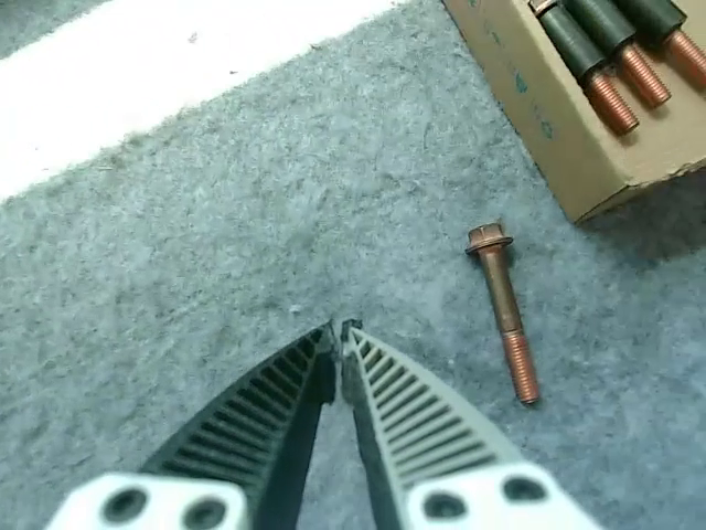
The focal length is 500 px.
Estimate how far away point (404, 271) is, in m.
0.22
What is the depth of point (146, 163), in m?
0.24
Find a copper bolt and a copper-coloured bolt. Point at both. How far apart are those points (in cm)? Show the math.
Copper bolt: at (489, 242), depth ≈ 20.9 cm
Copper-coloured bolt: at (607, 99), depth ≈ 22.4 cm
Gap across the image ≈ 8.6 cm
Depth gap = 22.4 − 20.9 = 1.5 cm
Total distance = √(gap across the image² + depth gap²) = √(8.6² + 1.5²) = 8.7 cm
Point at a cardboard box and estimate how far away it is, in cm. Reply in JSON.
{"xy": [594, 170], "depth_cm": 18.7}
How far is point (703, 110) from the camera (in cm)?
23.1
